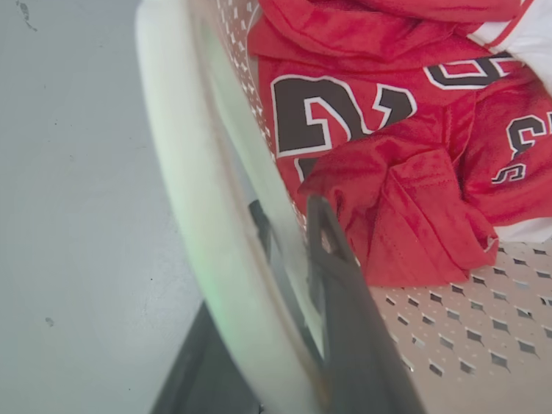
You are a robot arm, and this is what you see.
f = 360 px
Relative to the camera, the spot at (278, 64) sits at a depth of 0.205 meters.
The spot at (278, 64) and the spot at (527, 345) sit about 0.188 meters from each other.
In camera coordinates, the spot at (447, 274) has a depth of 0.208 meters.
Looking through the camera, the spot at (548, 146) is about 0.189 meters away.
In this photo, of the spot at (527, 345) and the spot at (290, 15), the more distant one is the spot at (290, 15).
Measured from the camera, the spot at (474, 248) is 0.202 meters away.
